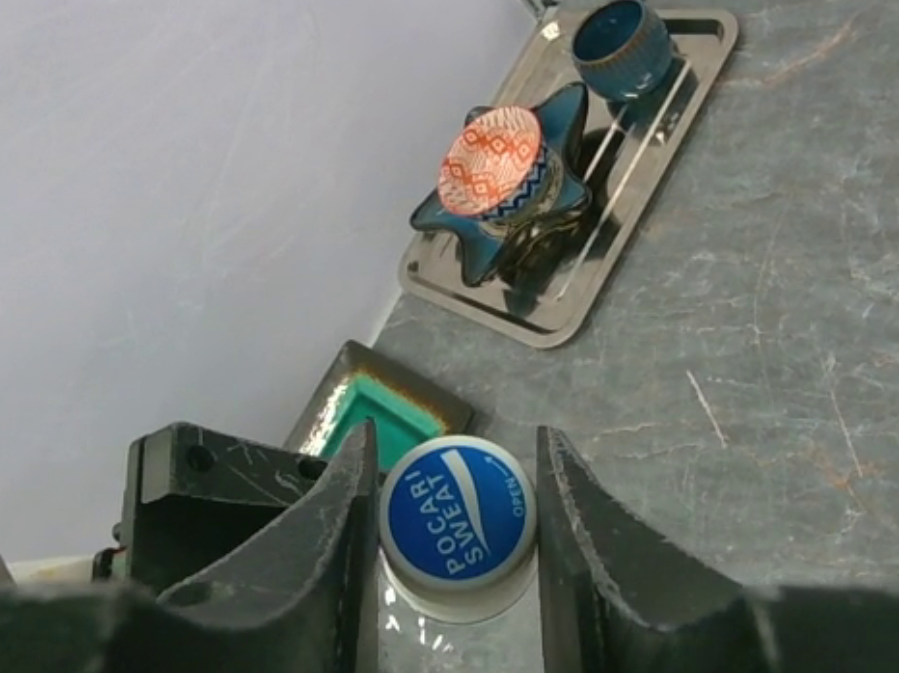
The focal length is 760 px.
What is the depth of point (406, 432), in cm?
69.9
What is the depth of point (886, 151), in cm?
53.5
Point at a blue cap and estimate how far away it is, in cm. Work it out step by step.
Position in the image: (456, 521)
Opposite edges: (458, 436), (458, 591)
Apparent size = 591 - 436 = 155 px
Actual size ≈ 2.7 cm
Depth = focal length × actual size / apparent size = 760 × 2.7 / 155 = 13.2 cm
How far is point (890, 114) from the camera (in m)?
0.544
